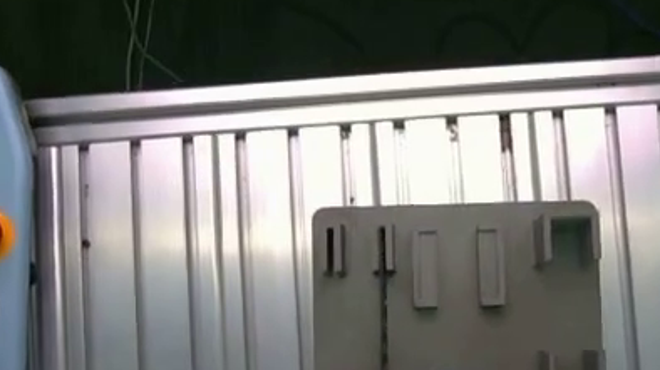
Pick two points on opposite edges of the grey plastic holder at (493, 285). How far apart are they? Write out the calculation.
Physical size ≈ 20.0 cm
Edges: (316, 358), (602, 352)
Size in the image = √((602 − 316)² + (358 − 352)²) = 286 px
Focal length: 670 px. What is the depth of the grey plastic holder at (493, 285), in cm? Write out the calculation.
Distance = focal length × physical size ÷ size in the image = 670 × 20.0 ÷ 286 = 46.9 cm
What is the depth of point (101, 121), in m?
0.504
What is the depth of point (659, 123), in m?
0.503
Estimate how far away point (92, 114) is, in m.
0.502
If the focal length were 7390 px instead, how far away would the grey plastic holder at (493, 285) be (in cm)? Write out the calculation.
Distance = focal length × physical size ÷ size in the image = 7390 × 20.0 ÷ 286 = 516.8 cm
